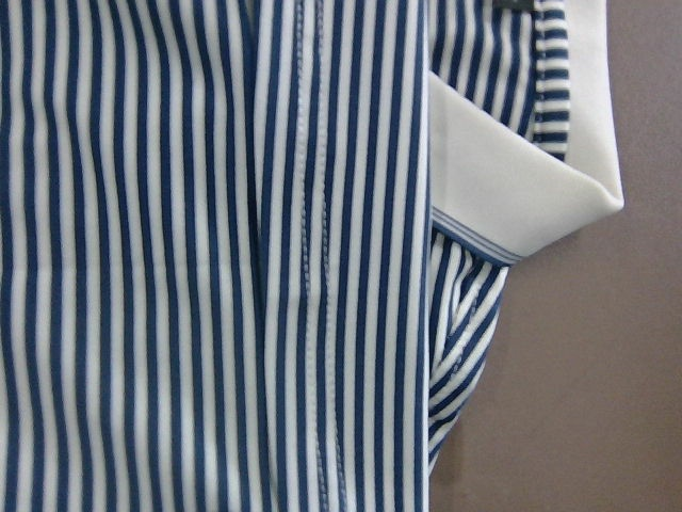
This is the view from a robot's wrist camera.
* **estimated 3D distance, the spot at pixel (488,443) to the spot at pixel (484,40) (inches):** 5.3
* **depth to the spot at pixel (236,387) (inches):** 5.7
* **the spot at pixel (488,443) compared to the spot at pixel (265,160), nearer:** spot at pixel (265,160)
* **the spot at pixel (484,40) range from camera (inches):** 6.2
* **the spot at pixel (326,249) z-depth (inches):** 5.7
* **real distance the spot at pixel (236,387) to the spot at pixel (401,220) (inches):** 2.7
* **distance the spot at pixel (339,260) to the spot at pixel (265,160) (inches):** 1.4
